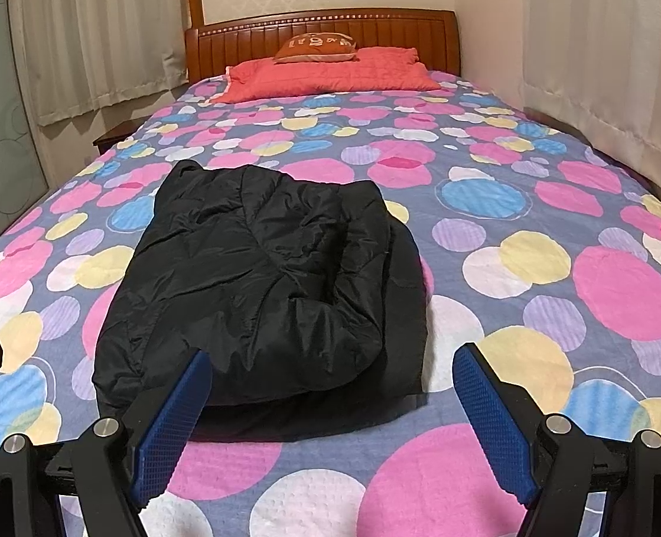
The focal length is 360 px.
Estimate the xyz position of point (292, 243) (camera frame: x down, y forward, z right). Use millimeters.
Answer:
(-21, 313, -33)

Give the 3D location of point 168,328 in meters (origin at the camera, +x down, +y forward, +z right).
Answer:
(0.045, 0.244, -0.118)

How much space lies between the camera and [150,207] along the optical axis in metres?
0.60

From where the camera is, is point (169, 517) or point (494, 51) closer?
point (169, 517)

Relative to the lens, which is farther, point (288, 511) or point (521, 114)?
point (521, 114)

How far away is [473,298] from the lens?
1.232 ft

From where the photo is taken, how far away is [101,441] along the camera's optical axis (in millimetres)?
64

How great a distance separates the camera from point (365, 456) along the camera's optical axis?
25.2cm

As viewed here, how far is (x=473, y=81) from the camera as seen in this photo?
1.49m

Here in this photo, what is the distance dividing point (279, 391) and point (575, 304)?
326 millimetres

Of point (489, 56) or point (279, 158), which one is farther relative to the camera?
point (489, 56)

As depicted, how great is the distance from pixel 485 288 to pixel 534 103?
2.710 ft

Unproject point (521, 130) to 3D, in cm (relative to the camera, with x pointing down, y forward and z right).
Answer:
(-36.7, 82.8, 51.4)

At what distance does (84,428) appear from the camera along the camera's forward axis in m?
0.26

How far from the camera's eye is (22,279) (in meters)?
0.43

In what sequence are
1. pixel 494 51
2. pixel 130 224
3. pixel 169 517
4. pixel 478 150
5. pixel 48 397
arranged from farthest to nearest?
1. pixel 494 51
2. pixel 478 150
3. pixel 130 224
4. pixel 48 397
5. pixel 169 517

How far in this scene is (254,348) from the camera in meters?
0.23

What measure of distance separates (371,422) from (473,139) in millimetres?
730

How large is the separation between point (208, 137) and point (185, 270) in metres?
0.78

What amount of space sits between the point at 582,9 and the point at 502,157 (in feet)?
1.55

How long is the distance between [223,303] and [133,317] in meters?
0.09

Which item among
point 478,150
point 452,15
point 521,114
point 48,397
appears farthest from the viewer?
point 452,15

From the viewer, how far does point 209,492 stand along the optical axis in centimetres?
22.2
